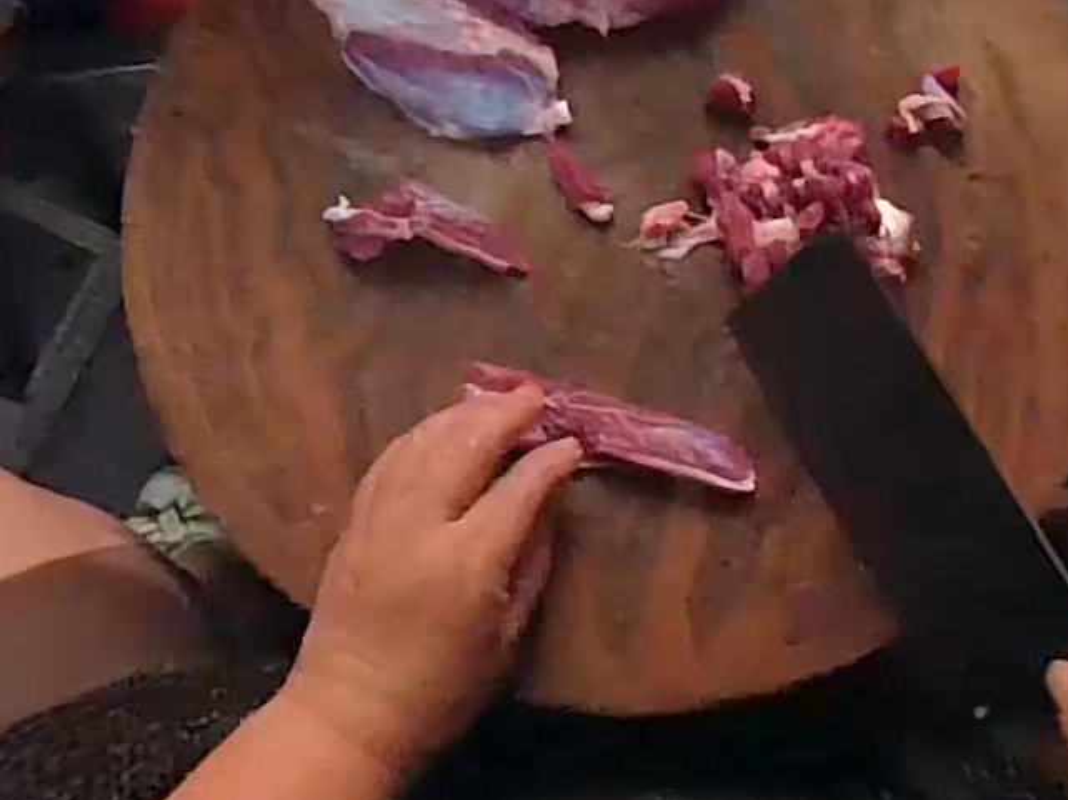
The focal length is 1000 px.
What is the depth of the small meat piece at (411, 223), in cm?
45.8
